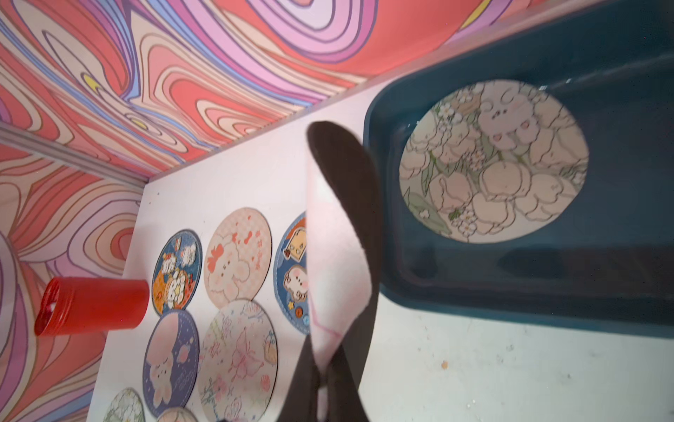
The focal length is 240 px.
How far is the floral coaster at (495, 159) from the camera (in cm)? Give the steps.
True span ≈ 17.6 cm
Opposite edges: (464, 87), (518, 236)
Apparent span = √((518 - 464)² + (236 - 87)²) = 158 px
Distance = focal length · true span / apparent span = 240 · 17.6 / 158 = 26.7 cm
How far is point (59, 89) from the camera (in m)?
0.476
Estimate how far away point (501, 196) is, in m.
0.255
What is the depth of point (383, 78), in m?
0.414
